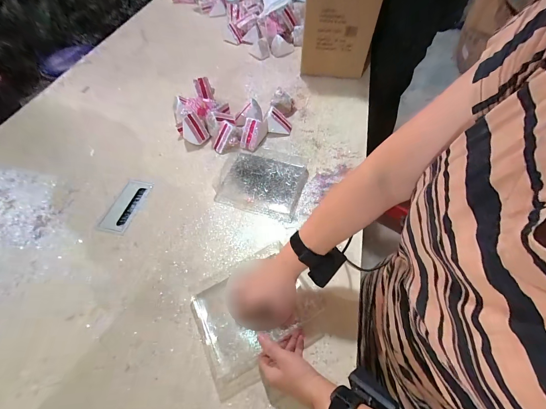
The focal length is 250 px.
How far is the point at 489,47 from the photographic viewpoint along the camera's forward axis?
0.211 meters

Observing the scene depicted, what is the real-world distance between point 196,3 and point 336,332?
60.26 inches

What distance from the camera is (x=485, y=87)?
0.678 ft

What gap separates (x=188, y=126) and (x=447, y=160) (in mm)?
660

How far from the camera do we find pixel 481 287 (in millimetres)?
181

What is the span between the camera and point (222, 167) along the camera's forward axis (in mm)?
711

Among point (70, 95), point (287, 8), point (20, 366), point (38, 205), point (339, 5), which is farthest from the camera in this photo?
point (287, 8)

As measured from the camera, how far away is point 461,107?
24.1 centimetres

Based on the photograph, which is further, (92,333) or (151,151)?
(151,151)

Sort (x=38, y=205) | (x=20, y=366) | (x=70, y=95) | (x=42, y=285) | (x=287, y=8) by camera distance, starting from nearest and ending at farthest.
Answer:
(x=20, y=366)
(x=42, y=285)
(x=38, y=205)
(x=70, y=95)
(x=287, y=8)

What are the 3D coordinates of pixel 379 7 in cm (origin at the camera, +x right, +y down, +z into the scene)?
(33.5, -62.0, 79.8)

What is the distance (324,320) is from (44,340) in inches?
21.17

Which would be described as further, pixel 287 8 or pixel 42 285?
pixel 287 8

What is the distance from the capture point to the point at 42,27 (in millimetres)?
1932

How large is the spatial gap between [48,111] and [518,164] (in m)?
1.171

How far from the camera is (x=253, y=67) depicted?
991mm

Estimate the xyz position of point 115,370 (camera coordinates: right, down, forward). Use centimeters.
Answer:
(-28.1, 29.5, 44.7)

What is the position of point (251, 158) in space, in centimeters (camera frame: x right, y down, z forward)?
(-6.3, -13.3, 72.3)

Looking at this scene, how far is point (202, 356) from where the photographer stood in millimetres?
457

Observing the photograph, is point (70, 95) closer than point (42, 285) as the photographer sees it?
No

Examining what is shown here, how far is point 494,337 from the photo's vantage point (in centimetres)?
16.6

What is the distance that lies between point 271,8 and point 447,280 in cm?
121.5

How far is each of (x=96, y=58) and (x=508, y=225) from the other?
4.337ft
